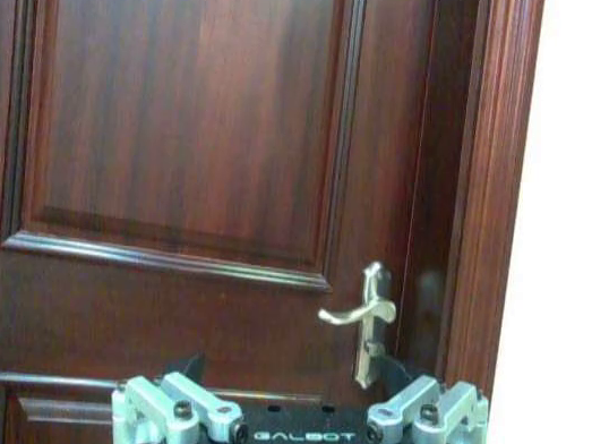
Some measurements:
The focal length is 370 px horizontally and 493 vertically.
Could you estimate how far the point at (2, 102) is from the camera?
43.4 cm
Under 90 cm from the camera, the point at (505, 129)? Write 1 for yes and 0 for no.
1
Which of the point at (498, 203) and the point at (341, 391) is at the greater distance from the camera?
the point at (341, 391)
